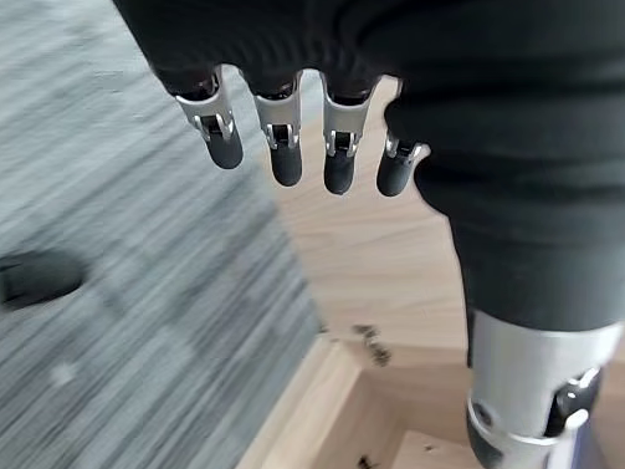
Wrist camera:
The spot at (505, 443) has a depth from the camera of 89 millimeters.
Of the spot at (277, 20) and the spot at (333, 254), the one in front from the camera's view is the spot at (277, 20).
The estimated depth of the spot at (92, 300) from the camera is 519 millimeters.
The distance from the camera to the spot at (445, 382) is 600 millimeters.
Of the spot at (474, 229) and the spot at (449, 301), the one farther from the camera is the spot at (449, 301).
